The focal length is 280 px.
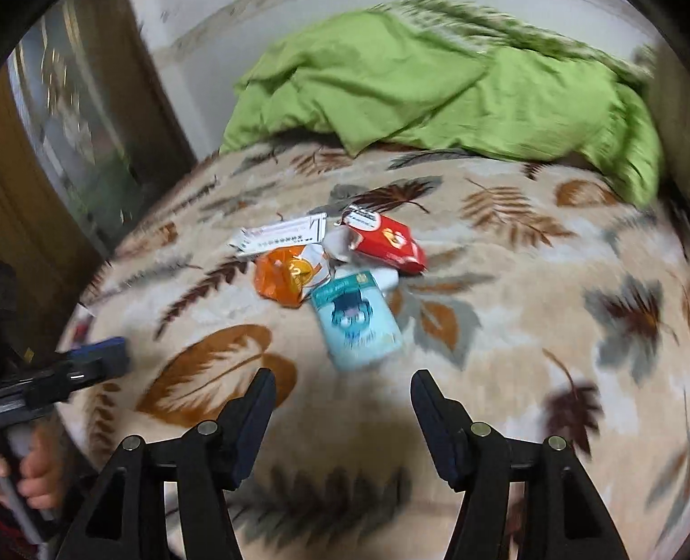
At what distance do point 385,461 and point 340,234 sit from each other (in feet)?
0.635

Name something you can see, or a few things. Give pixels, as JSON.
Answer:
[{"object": "wooden door", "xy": [37, 172]}]

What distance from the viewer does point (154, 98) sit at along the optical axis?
72.8 cm

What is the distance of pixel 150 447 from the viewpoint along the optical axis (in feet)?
0.196

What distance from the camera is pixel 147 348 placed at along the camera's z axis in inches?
10.24

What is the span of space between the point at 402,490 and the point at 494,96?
59.4 cm

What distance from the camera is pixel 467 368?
0.613 feet

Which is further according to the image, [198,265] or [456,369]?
[198,265]

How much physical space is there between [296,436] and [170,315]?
22.6 centimetres

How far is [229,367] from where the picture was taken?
0.226 metres

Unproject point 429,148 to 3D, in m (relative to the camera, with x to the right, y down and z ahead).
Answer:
(0.160, -0.255, 0.471)

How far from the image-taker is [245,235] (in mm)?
340

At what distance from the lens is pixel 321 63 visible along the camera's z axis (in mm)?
427

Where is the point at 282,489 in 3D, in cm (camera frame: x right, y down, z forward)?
(-4.3, 14.2, 14.6)

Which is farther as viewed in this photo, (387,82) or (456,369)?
(387,82)

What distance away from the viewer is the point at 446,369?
7.51 inches

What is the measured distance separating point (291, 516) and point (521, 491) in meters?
0.154

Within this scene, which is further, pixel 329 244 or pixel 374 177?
pixel 374 177
